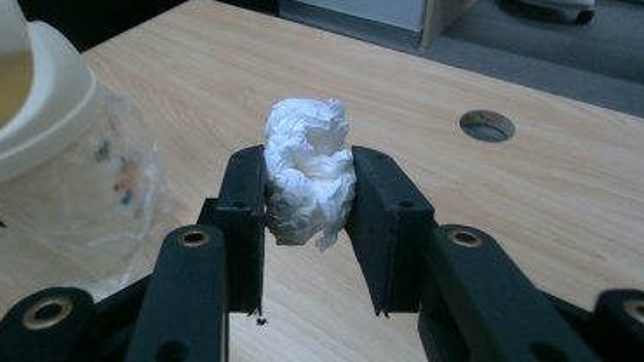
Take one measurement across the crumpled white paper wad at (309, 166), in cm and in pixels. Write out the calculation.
Real span ≈ 3.8 cm
Edges: (306, 99), (313, 236)
Apparent span = √((313 − 306)² + (236 − 99)²) = 137 px
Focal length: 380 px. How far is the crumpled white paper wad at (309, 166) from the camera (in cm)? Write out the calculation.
Depth = focal length × real span ÷ apparent span = 380 × 3.8 ÷ 137 = 10.5 cm
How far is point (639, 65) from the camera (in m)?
1.358
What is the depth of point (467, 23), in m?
1.718
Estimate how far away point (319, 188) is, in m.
0.094
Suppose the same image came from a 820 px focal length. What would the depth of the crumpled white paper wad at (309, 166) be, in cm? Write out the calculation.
Depth = focal length × real span ÷ apparent span = 820 × 3.8 ÷ 137 = 22.7 cm
